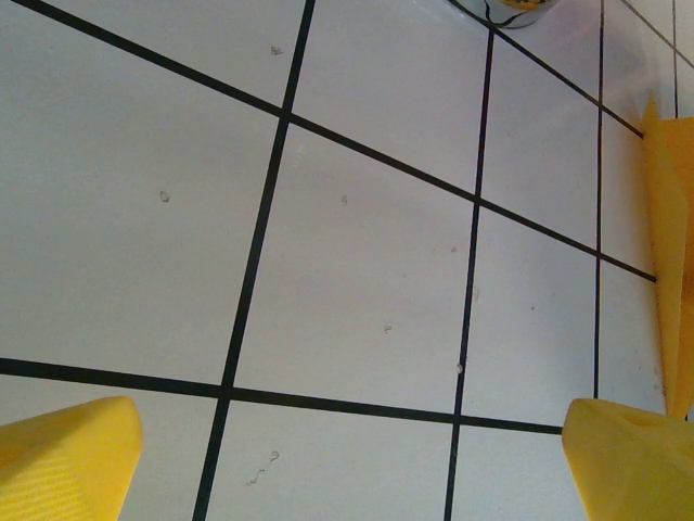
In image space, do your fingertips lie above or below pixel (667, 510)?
above
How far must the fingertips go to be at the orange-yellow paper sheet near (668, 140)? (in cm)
32.0 centimetres
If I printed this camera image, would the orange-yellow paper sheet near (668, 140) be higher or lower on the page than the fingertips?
higher
